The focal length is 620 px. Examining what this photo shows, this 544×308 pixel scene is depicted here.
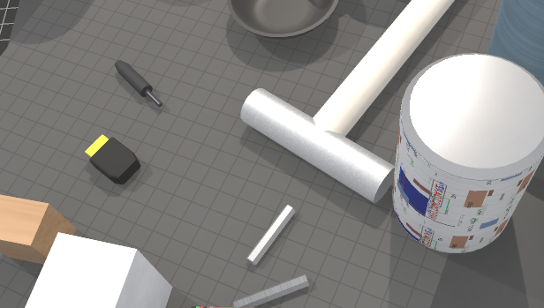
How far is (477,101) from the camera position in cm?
30.0

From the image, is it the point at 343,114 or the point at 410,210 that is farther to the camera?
the point at 343,114

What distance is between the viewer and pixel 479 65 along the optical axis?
310 mm

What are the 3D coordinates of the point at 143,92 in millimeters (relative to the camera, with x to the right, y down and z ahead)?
(-95, -46, 459)

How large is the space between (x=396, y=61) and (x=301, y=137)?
0.09 metres

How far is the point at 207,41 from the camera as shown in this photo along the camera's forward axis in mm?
484

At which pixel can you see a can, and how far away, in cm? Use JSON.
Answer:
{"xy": [468, 149], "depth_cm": 28.8}

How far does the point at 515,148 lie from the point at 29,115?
1.151 feet

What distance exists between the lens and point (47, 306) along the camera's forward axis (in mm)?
319

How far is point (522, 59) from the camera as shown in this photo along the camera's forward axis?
0.39m

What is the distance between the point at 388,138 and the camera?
0.42 m

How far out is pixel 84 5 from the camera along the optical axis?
51.9cm

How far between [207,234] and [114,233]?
6.3 centimetres

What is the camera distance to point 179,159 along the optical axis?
435mm

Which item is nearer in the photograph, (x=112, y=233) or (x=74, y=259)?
(x=74, y=259)

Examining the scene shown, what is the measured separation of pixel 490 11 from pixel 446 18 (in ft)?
0.11

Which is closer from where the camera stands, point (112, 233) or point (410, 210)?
point (410, 210)

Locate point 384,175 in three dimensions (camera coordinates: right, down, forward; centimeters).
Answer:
(7.0, 1.3, 38.0)
